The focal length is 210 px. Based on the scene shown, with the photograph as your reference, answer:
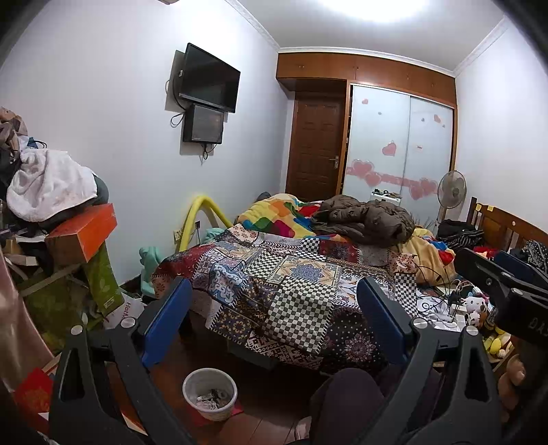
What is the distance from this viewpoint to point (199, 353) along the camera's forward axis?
82.2 cm

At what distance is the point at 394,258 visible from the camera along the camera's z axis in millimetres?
877

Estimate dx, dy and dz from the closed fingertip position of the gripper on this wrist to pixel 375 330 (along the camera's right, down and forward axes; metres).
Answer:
(0.056, 0.026, -0.036)

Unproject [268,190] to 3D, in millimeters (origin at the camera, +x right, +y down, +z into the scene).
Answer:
(-86, -451, 3099)

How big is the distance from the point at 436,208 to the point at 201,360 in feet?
9.657

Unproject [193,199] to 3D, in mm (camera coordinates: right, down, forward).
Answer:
(-664, -171, 1636)

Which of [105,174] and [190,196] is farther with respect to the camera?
[190,196]

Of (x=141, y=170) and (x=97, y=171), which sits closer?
(x=97, y=171)

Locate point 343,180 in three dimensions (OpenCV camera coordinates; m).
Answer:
(0.882, -0.509, 2.568)

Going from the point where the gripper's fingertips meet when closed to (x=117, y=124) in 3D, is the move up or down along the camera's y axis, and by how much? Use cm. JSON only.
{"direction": "up", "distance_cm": 57.3}

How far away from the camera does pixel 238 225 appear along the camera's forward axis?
123.4cm

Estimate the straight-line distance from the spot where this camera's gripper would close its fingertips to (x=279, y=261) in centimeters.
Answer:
76.0

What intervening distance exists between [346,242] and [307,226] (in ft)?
1.004

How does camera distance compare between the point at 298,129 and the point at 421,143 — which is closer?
the point at 421,143

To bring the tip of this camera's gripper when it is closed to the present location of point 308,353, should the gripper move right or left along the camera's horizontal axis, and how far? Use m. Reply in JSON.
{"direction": "right", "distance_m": 0.106}

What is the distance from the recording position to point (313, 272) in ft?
2.643

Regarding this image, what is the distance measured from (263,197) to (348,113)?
159.0cm

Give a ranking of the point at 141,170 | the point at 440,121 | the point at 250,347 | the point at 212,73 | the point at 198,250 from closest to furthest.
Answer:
the point at 250,347
the point at 198,250
the point at 141,170
the point at 212,73
the point at 440,121

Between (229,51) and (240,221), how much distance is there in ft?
5.361

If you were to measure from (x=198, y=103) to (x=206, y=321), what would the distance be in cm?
142.9

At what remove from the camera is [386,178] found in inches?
92.46

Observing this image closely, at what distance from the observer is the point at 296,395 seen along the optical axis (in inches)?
26.03

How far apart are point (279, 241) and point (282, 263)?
0.289 meters

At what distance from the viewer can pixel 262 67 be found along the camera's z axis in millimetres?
2093

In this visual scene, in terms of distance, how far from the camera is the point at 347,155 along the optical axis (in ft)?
8.084

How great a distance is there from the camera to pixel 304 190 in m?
3.414

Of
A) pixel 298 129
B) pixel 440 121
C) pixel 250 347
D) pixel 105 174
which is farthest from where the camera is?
pixel 298 129
